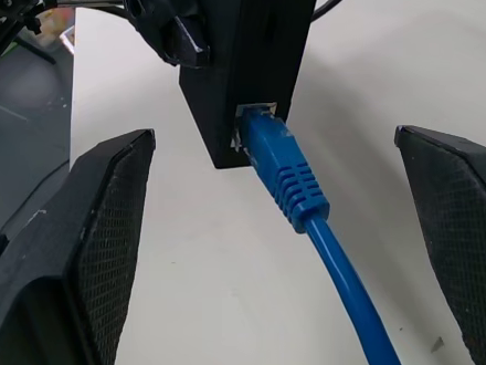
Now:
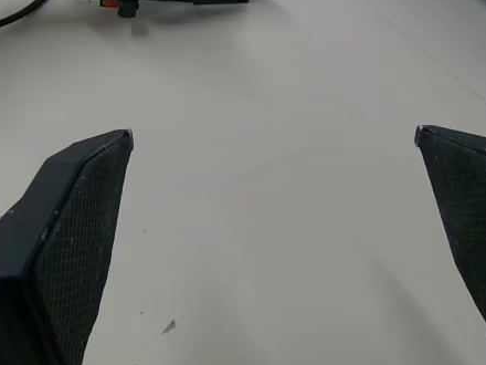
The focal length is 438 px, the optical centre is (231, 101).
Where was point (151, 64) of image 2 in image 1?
[342, 78]
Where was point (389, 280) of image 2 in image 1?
out of view
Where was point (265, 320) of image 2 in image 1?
out of view
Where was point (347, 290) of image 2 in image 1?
out of view
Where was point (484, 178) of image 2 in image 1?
on the gripper
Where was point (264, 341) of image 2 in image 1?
out of view
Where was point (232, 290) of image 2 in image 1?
out of view
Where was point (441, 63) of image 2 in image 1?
out of view
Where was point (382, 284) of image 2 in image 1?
out of view
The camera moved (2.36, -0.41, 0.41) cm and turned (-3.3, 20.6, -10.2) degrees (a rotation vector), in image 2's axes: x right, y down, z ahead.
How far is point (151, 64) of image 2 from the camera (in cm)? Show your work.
Same point in image 1: (342, 78)
Lens distortion: small
Without the rotation = (342, 78) rotated by (3.3, -20.6, 10.2) degrees = (187, 59)
Parallax in x = 187 - 151 = 36 px
Pixels from centre = 187 - 231 = -44 px
Depth = (focal length * move right - pixels from centre * move ahead) / parallax = (438 * 2.36 - (-44) * 0.41) / 36 = (1033.68 - (-18.04)) / 36 = 1051.72 / 36 = 29.2 cm
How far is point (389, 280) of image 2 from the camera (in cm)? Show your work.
Same point in image 1: out of view, so can't triangulate
Estimated depth ~ 18.3 cm
